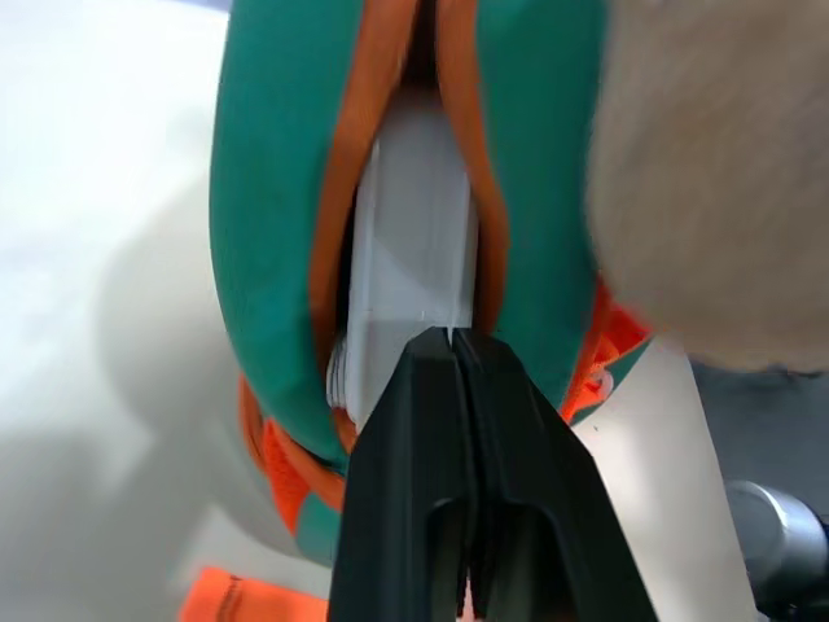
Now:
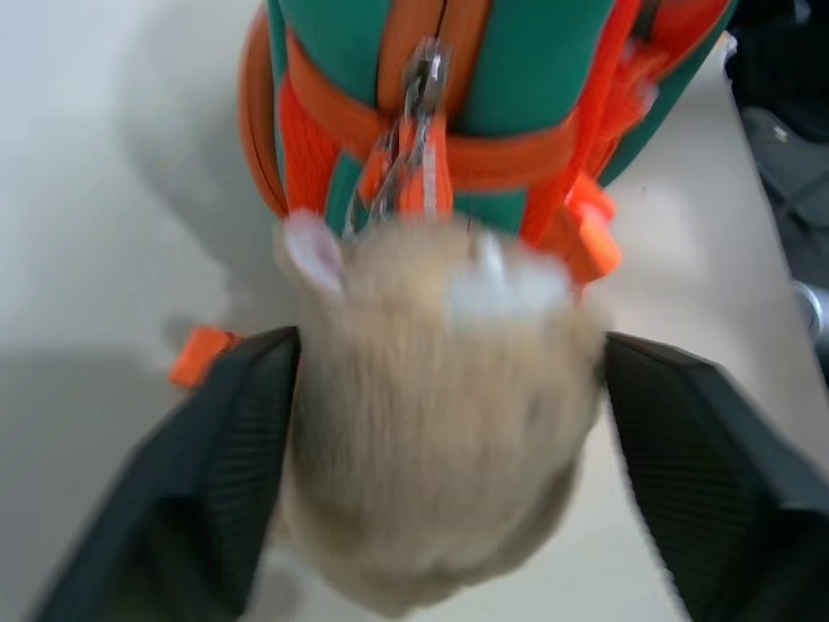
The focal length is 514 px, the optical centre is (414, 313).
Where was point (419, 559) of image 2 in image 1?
out of view
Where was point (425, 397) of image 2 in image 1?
out of view
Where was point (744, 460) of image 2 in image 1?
on the gripper
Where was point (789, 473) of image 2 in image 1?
on the gripper
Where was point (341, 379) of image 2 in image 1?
out of view
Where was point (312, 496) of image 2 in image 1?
out of view
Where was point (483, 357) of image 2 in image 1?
out of view
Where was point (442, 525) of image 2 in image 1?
out of view
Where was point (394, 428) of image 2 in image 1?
out of view
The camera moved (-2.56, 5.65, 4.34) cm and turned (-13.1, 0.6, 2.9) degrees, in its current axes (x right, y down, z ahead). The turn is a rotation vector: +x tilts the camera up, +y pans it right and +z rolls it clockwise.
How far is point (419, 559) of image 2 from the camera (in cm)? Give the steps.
Same point in image 1: out of view, so can't triangulate
Depth ~ 8.7 cm
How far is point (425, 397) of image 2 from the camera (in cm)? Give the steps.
Same point in image 1: out of view, so can't triangulate
Depth ~ 7.9 cm
